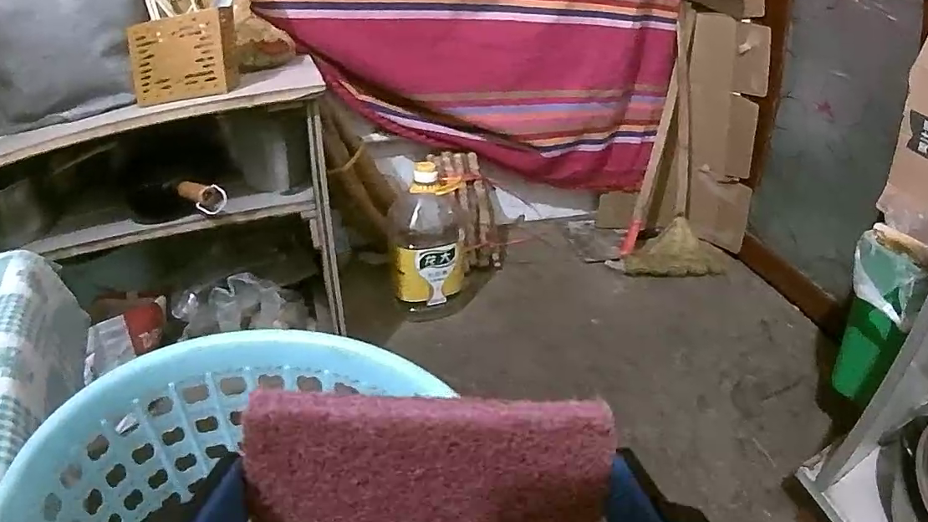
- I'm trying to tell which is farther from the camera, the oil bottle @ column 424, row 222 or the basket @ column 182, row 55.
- The oil bottle.
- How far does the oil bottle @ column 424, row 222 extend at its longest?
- ~31.3 centimeters.
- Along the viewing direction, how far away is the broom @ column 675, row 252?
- ~127.1 centimeters.
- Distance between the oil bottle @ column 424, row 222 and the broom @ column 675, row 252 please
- ~72.0 centimeters.
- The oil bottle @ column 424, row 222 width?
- ~15.0 centimeters.
